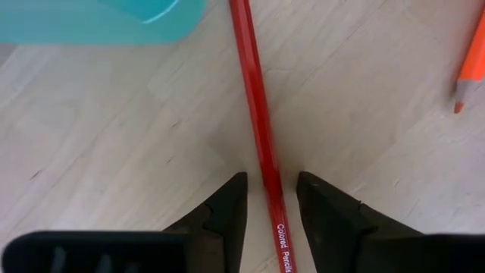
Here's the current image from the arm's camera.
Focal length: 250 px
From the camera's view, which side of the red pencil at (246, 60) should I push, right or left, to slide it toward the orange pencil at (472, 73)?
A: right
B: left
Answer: B
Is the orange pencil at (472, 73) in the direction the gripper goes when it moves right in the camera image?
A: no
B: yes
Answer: B
